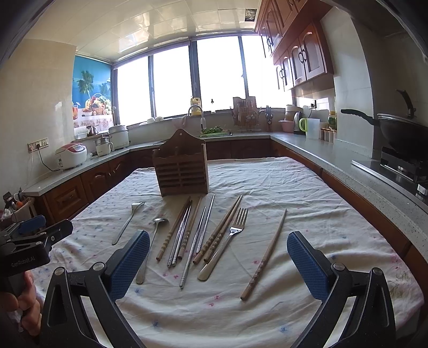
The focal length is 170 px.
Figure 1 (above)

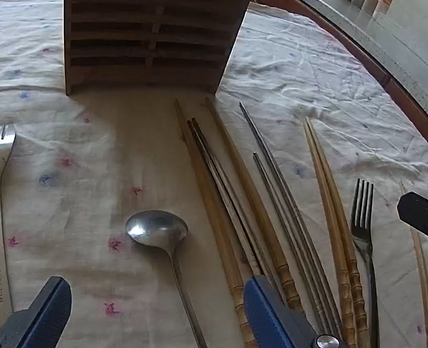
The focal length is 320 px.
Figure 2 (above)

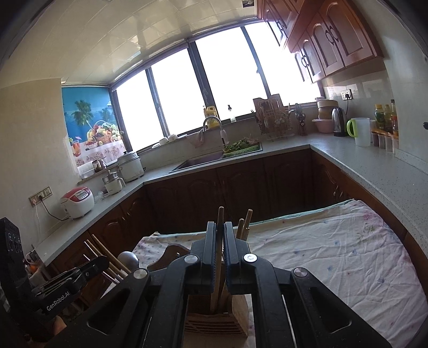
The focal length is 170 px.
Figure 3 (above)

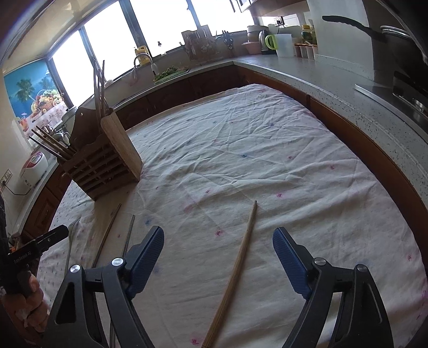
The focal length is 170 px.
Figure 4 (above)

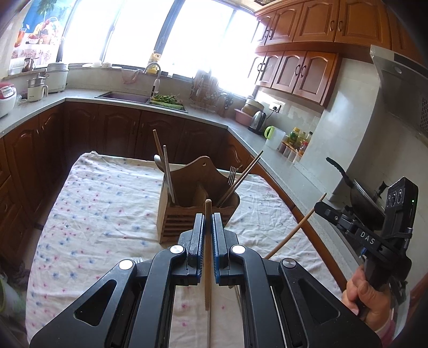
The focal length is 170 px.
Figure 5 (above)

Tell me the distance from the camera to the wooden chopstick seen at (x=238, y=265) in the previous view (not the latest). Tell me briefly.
Around 14.4 centimetres.
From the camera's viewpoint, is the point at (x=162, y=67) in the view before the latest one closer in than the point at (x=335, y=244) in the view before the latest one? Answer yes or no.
no
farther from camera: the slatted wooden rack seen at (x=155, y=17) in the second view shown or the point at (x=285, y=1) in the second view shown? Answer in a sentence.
I'd go with the point at (x=285, y=1) in the second view shown.
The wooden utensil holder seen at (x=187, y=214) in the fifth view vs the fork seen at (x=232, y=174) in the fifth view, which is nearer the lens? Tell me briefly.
The wooden utensil holder is closer.
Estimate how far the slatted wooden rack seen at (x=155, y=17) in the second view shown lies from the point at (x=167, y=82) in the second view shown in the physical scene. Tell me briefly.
Roughly 6.6 centimetres in a straight line.
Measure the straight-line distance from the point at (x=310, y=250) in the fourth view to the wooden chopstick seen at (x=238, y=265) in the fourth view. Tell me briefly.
approx 7.1 centimetres
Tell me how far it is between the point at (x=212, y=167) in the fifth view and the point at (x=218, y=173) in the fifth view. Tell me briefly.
Estimated: 2.2 centimetres.
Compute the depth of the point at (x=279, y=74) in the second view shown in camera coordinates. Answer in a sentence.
The camera is 37.6 centimetres from the point at (x=279, y=74) in the second view shown.
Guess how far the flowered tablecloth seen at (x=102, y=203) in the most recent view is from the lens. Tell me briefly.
It's roughly 35.0 centimetres from the lens.
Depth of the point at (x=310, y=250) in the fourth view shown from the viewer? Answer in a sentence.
The camera is 13.0 centimetres from the point at (x=310, y=250) in the fourth view shown.
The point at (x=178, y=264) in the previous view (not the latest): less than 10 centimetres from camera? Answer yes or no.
no
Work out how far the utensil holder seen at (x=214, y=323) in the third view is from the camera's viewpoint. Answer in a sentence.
The camera is 16.2 centimetres from the utensil holder seen at (x=214, y=323) in the third view.
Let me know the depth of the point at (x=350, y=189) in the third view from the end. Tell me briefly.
I'd say 51.4 centimetres.
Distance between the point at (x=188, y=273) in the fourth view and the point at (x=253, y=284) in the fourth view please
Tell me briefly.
Best guess: 6.8 centimetres.
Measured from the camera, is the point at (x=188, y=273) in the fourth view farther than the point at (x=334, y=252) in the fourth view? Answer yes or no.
yes
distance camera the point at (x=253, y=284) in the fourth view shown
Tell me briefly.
I'd say 12.7 centimetres.
